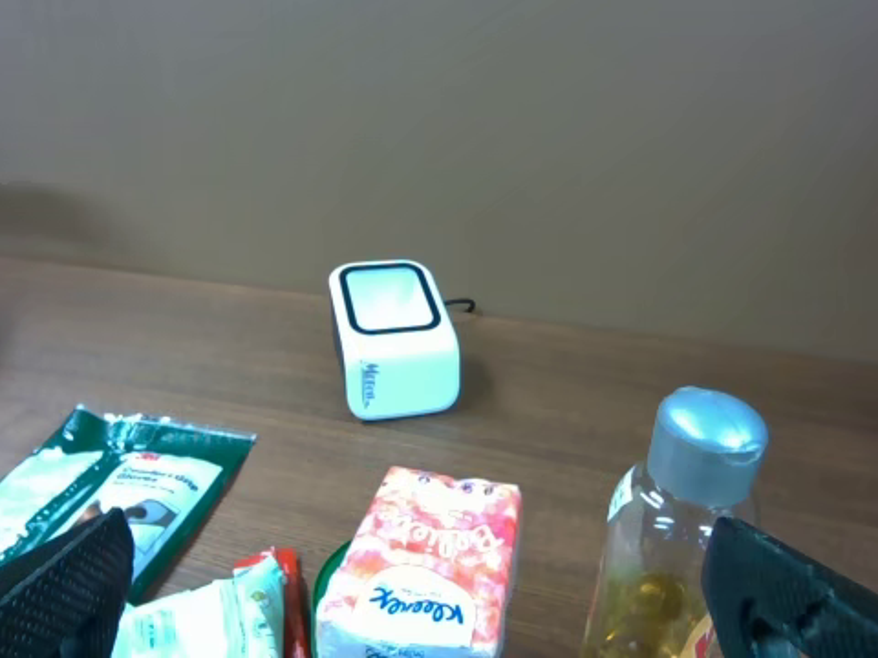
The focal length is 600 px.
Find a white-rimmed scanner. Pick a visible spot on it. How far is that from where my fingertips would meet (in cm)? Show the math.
Where the fingertips would meet: at (417, 545), depth ≈ 9.5 cm
White-rimmed scanner: at (394, 328), depth ≈ 45.5 cm
Forward = object depth - fingertip depth = 45.5 - 9.5 = 36.0 cm
Right of the fingertips ≈ -1.9 cm
Down from the fingertips ≈ -3.4 cm
Distance = sqrt(forward^2 + right^2 + down^2) = sqrt(36.0^2 + (-1.9)^2 + (-3.4)^2) = 36.2 cm
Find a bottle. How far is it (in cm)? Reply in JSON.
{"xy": [683, 490], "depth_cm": 17.7}
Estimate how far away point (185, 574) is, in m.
0.318
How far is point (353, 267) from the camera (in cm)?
50.6
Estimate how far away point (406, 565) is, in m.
0.184
